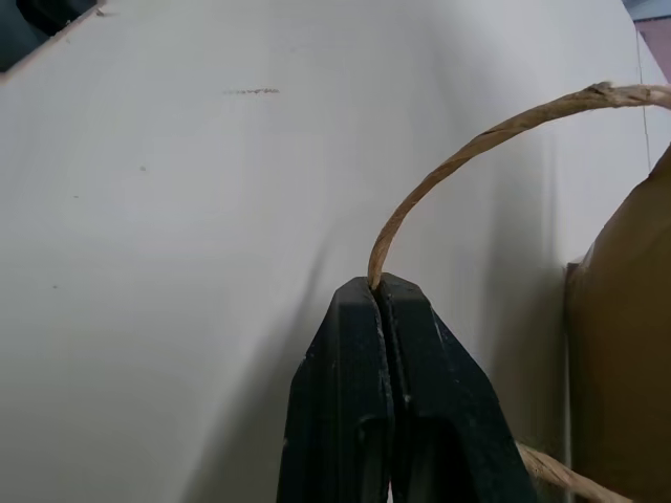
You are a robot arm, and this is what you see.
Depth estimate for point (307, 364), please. 6.8 cm
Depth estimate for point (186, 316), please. 8.9 cm
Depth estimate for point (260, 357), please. 9.7 cm
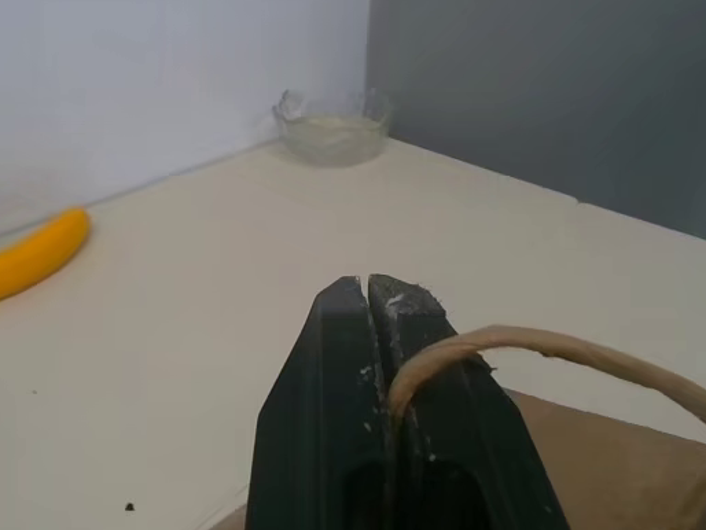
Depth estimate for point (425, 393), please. 6.4 cm
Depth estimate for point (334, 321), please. 7.6 cm
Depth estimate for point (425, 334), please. 7.2 cm
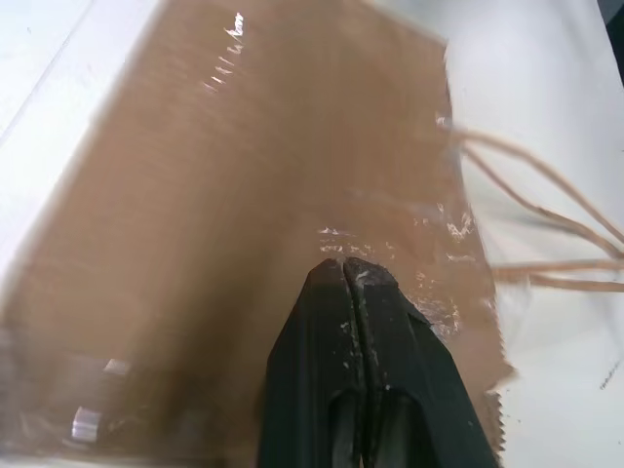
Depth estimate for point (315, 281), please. 7.9 cm
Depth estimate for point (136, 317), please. 7.7 cm
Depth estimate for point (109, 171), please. 9.1 cm
